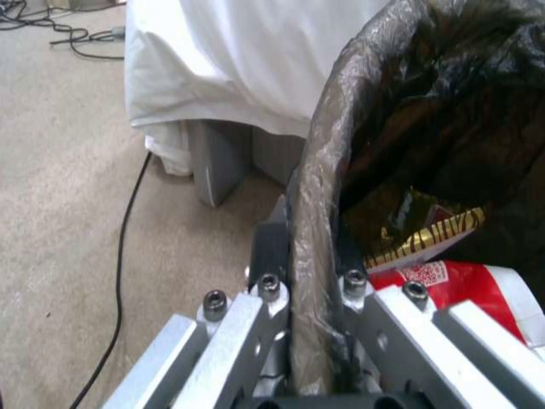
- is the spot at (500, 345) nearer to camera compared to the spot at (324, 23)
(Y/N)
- Y
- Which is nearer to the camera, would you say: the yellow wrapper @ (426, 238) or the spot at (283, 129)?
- The yellow wrapper @ (426, 238)
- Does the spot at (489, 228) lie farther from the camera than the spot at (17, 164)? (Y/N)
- N
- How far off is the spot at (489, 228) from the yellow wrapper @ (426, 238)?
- 4.0 centimeters
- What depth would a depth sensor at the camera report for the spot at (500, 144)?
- 15.8 centimeters
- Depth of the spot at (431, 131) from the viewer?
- 17.0 centimeters
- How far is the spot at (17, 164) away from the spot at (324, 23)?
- 70.1 centimeters
